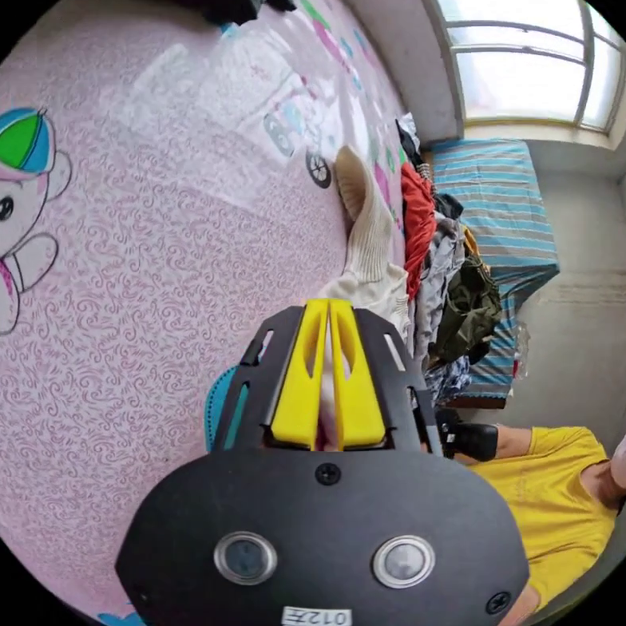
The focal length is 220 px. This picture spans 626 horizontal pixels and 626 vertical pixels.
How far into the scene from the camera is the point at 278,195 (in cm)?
19.7

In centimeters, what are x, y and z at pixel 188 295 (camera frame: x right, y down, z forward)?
(-8.0, -1.1, 13.2)

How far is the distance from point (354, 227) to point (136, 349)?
0.295m

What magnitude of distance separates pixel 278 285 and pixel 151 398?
0.450 ft

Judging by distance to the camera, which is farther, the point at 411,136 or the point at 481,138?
the point at 481,138

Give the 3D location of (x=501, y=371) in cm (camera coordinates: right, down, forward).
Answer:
(141.3, 45.8, 129.8)

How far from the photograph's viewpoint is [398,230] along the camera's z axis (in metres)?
0.613

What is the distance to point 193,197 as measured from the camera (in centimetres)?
12.8

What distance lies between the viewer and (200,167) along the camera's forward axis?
0.128 m

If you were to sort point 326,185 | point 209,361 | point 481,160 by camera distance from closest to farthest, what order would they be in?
point 209,361, point 326,185, point 481,160

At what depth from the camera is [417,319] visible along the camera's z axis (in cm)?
70.7

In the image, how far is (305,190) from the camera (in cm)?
23.3

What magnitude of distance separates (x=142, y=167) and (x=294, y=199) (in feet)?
0.497

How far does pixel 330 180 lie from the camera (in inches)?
10.92

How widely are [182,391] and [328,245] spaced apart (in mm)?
226

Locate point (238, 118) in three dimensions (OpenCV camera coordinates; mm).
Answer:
(-68, -169, 146)

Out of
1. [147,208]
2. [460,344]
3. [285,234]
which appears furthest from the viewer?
[460,344]

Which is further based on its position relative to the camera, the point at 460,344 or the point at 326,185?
the point at 460,344

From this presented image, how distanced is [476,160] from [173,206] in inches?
88.57

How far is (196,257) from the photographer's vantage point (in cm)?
13.4

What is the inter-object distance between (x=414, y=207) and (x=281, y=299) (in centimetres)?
68.0

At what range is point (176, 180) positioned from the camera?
4.53 inches

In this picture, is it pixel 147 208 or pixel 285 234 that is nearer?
pixel 147 208
